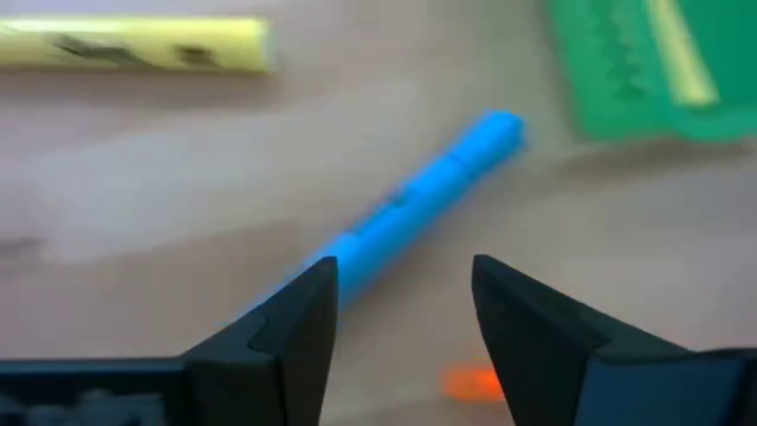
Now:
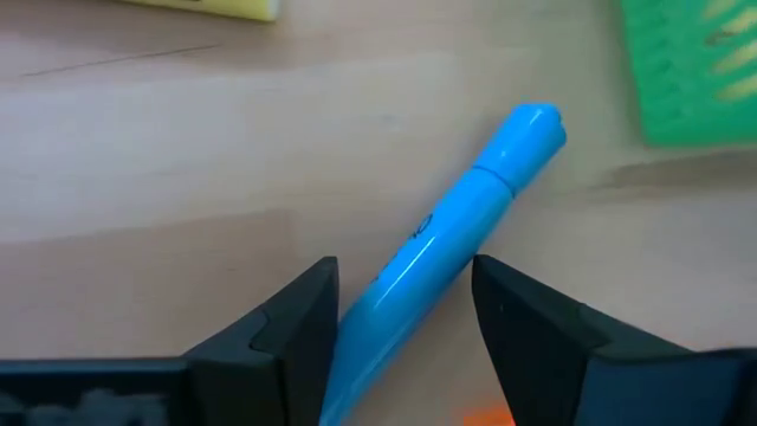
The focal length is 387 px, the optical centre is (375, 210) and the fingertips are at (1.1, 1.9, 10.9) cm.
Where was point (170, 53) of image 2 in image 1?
[186, 106]
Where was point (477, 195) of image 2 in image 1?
[444, 183]
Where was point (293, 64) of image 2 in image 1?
[286, 103]
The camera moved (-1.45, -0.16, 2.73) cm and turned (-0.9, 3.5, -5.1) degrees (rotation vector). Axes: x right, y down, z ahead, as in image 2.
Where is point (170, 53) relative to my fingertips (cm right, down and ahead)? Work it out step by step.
Match in image 1: (186, 106)
Lens distortion: small
With the camera's turn undone = (186, 106) rotated by (0.9, -3.5, 5.1) degrees = (166, 78)
Parallax in y = 78 - 53 = 25 px
Pixels from centre = 78 - 210 = -132 px
Depth = (focal length * move down - pixels from centre * move ahead) / parallax = (387 * (-0.16) - (-132) * 2.73) / 25 = (-61.92 - (-360.36)) / 25 = 298.44 / 25 = 11.9 cm
Right of the camera = (x - centre x) * depth / focal length = (170 - 375) * 11.9 / 387 = -6.3 cm
Down from the camera = (y - centre y) * depth / focal length = (53 - 210) * 11.9 / 387 = -4.8 cm
Offset = (right, down, depth) - fingertips = (-6.3, -4.8, 11.9) - (1.1, 1.9, 10.9) = (-7.4, -6.7, 1.0) cm
Is that point where the fingertips would close? no
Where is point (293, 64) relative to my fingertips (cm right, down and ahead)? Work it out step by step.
Match in image 1: (286, 103)
Lens distortion: small
With the camera's turn undone = (286, 103) rotated by (0.9, -3.5, 5.1) degrees = (271, 86)
Parallax in x = 271 - 293 = -22 px
Pixels from centre = 271 - 375 = -104 px
Depth = (focal length * move right - pixels from centre * move ahead) / parallax = (387 * (-1.45) - (-104) * 2.73) / (-22) = (-561.15 - (-283.92)) / (-22) = -277.23 / (-22) = 12.6 cm
Right of the camera = (x - centre x) * depth / focal length = (293 - 375) * 12.6 / 387 = -2.7 cm
Down from the camera = (y - centre y) * depth / focal length = (64 - 210) * 12.6 / 387 = -4.8 cm
Offset = (right, down, depth) - fingertips = (-2.7, -4.8, 12.6) - (1.1, 1.9, 10.9) = (-3.8, -6.7, 1.7) cm
Is that point where the fingertips would close? no
